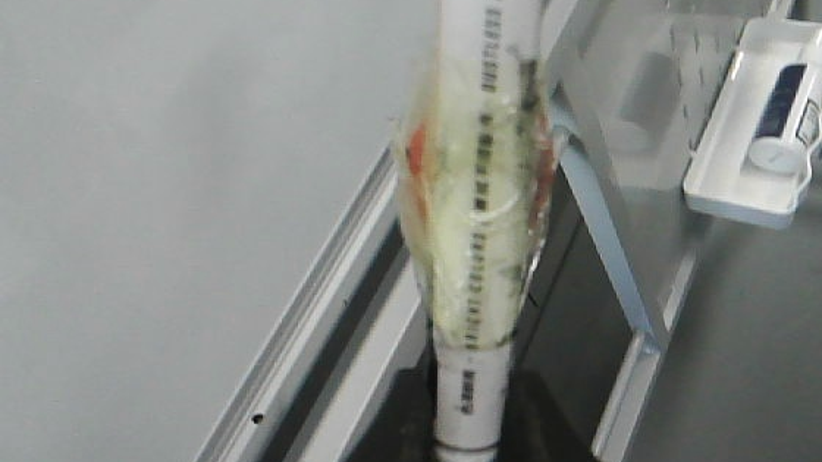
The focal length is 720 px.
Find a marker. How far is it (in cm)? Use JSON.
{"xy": [477, 189], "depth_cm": 8.7}
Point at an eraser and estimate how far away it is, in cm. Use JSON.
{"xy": [766, 116], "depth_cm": 57.3}
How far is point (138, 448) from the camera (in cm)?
17.3
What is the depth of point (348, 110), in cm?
21.1
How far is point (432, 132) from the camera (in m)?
0.088
